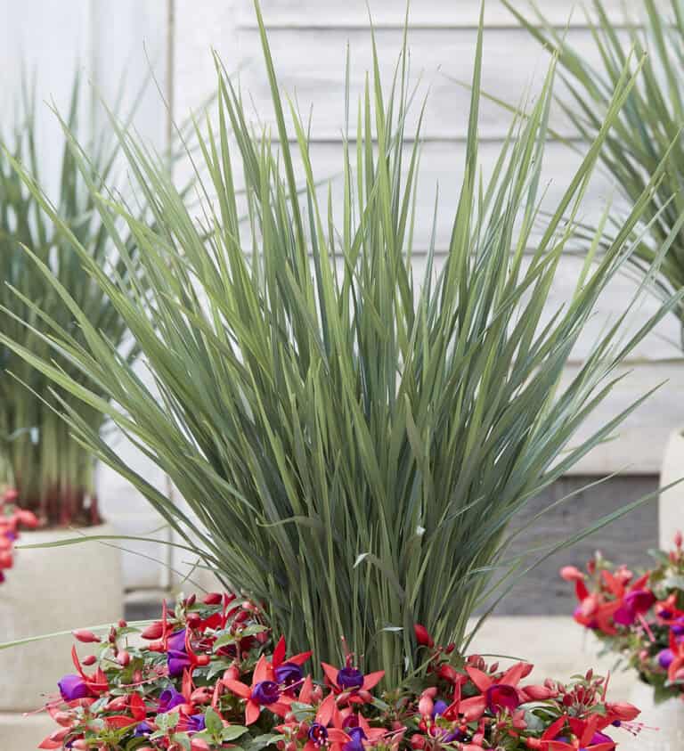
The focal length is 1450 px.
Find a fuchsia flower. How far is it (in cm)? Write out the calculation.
Location: (260, 692)
Endpoints: (223, 678), (284, 714)
Apparent span = √((284 - 223)² + (714 - 678)²) = 71 px
Actual span ≈ 4.5 cm
Distance from the camera = focal length × actual span / apparent span = 1450 × 4.5 / 71 = 91.9 cm
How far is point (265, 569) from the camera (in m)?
0.955
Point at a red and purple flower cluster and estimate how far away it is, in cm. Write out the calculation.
Location: (293, 709)
Endpoints: (61, 682), (636, 714)
Apparent span = √((636 - 61)² + (714 - 682)²) = 576 px
Actual span ≈ 37.2 cm
Distance from the camera = focal length × actual span / apparent span = 1450 × 37.2 / 576 = 93.6 cm
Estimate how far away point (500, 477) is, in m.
0.955
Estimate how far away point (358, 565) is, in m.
0.927
